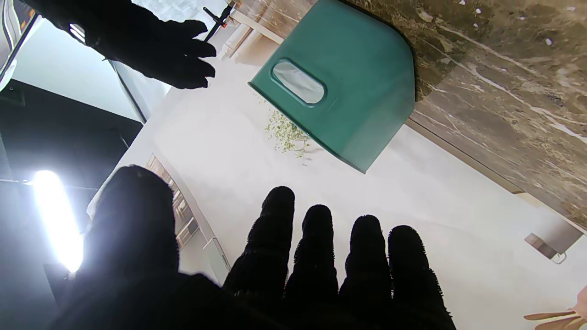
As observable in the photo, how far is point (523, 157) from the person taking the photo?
314mm

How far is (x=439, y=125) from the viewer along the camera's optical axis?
17.15 inches

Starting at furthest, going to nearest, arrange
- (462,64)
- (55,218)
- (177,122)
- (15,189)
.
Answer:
(15,189), (55,218), (177,122), (462,64)

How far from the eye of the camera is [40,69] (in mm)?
2266

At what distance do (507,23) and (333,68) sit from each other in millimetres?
146

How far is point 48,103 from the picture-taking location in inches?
100.33

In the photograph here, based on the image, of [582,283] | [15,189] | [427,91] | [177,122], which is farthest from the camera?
[15,189]

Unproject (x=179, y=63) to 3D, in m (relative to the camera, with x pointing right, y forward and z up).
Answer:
(-0.137, 0.291, 0.123)

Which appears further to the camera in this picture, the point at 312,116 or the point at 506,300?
the point at 506,300

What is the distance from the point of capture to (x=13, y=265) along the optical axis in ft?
5.648

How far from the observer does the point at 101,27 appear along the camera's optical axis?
23.8 centimetres

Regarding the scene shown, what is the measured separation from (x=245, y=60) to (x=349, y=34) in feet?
2.503

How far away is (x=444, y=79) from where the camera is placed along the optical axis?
0.950 feet

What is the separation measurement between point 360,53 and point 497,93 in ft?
0.450

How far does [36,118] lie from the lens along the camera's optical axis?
241.9 cm

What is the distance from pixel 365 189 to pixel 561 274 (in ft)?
1.219

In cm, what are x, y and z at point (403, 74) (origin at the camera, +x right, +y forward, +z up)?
(12.4, 29.1, 11.0)

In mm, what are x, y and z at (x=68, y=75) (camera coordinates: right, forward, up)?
(-2182, 2350, 891)

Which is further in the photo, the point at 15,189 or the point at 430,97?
the point at 15,189

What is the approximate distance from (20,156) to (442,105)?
3198 millimetres

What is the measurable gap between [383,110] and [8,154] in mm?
3140

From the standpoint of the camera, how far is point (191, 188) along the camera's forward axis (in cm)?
92.7

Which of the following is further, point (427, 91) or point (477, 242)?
point (477, 242)
